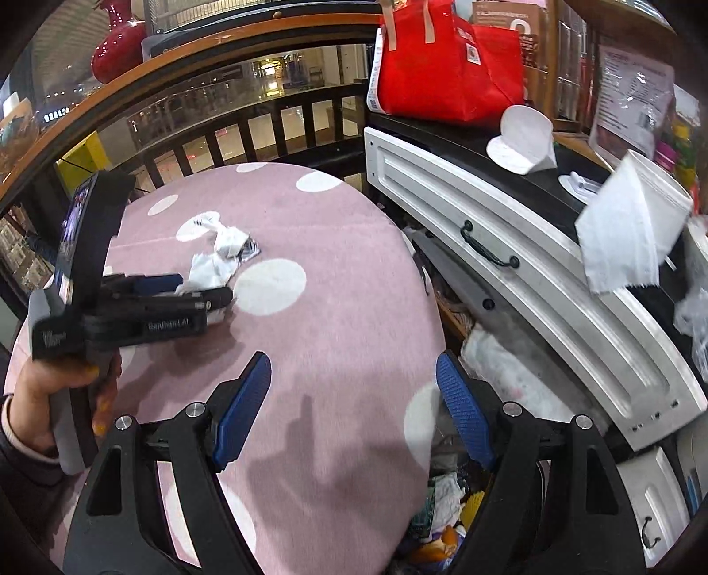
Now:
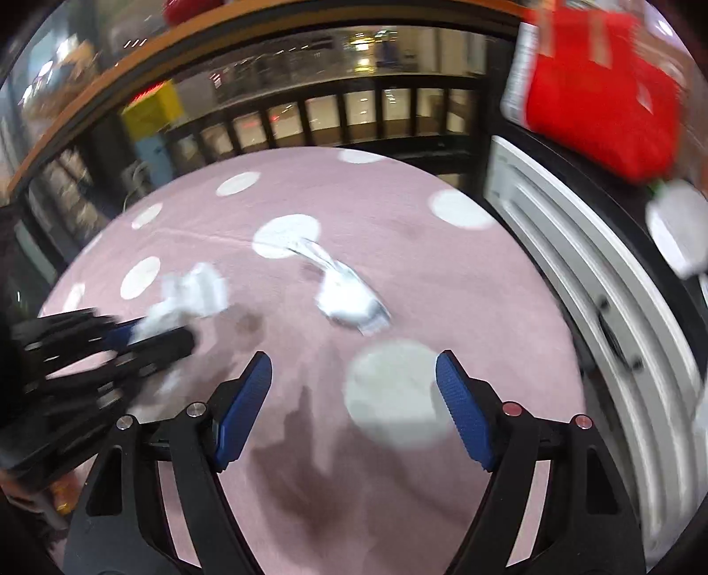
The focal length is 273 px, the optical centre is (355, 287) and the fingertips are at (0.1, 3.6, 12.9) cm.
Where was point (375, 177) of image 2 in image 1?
[262, 176]
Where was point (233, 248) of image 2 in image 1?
[162, 243]
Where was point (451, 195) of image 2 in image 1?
[313, 174]
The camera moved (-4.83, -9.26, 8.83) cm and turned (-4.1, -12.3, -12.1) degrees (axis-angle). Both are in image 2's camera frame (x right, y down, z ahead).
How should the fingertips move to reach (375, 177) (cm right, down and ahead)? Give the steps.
Match in image 1: (262, 176)
Lens distortion: too large to triangulate
Depth ≈ 32.0 cm
Right of the camera ≈ 2.6 cm
Down from the camera ≈ -13.7 cm
From the fingertips = (right, down, depth) − fingertips = (2.6, -13.7, 32.0) − (0.1, 3.6, 12.9) = (2.5, -17.3, 19.1) cm
Between the fingers? no
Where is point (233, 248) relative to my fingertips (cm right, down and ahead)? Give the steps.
Match in image 1: (162, 243)
Lens distortion: too large to triangulate
Depth ≈ 26.1 cm
Right of the camera ≈ -12.6 cm
Down from the camera ≈ -4.1 cm
From the fingertips = (right, down, depth) − fingertips = (-12.6, -4.1, 26.1) − (0.1, 3.6, 12.9) = (-12.7, -7.7, 13.2) cm
Between the fingers? no
